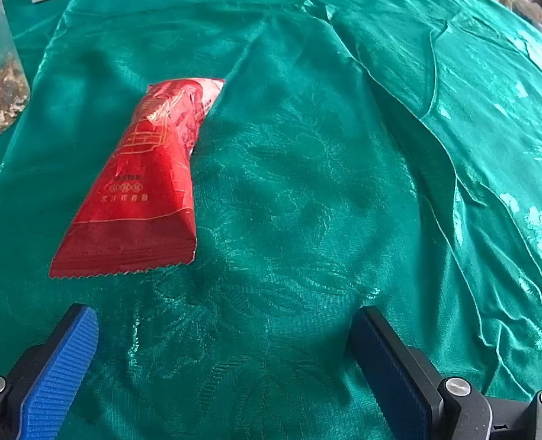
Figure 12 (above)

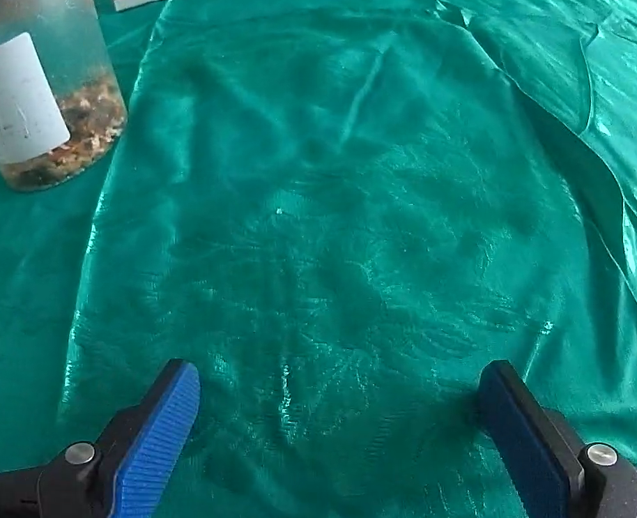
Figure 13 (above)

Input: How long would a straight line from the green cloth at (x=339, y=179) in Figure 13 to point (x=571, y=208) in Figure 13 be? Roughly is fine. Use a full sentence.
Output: The green cloth at (x=339, y=179) in Figure 13 and point (x=571, y=208) in Figure 13 are 10 cm apart.
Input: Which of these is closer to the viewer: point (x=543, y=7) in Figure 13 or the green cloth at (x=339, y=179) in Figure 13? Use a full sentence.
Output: Looking at point (x=543, y=7) in Figure 13 and the green cloth at (x=339, y=179) in Figure 13, what sits nearer the lens is the green cloth at (x=339, y=179) in Figure 13.
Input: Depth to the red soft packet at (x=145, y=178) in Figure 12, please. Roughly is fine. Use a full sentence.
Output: In camera coordinates, the red soft packet at (x=145, y=178) in Figure 12 has a depth of 11 cm.
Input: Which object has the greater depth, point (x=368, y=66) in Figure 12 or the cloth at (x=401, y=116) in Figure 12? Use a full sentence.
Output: Seen from the camera, of point (x=368, y=66) in Figure 12 and the cloth at (x=401, y=116) in Figure 12 the further one is point (x=368, y=66) in Figure 12.
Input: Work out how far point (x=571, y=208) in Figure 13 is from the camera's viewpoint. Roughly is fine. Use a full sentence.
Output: Seen from the camera, point (x=571, y=208) in Figure 13 lies at a depth of 15 cm.
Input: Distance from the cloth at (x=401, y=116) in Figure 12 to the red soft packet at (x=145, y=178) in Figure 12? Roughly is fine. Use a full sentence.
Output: The red soft packet at (x=145, y=178) in Figure 12 and the cloth at (x=401, y=116) in Figure 12 sit about 14 cm from each other.
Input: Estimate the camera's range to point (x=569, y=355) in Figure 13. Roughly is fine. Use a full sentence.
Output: Point (x=569, y=355) in Figure 13 sits 12 cm from the camera.
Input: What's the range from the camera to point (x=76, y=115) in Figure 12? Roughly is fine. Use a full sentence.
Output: Point (x=76, y=115) in Figure 12 has a depth from the camera of 17 cm.
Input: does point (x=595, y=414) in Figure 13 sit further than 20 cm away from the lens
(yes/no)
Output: No.
